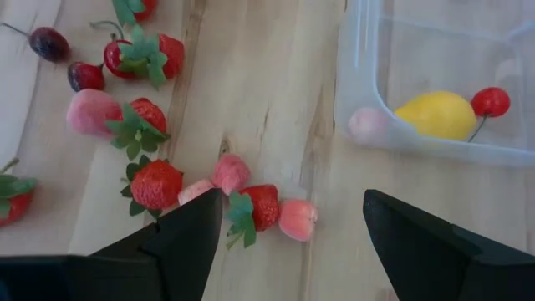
* **jaw alignment to the red cherry at <491, 100>:** Right 6.7 inches and up 0.8 inches
* **tool tip to the yellow lemon at <436, 114>:** 5.5 inches
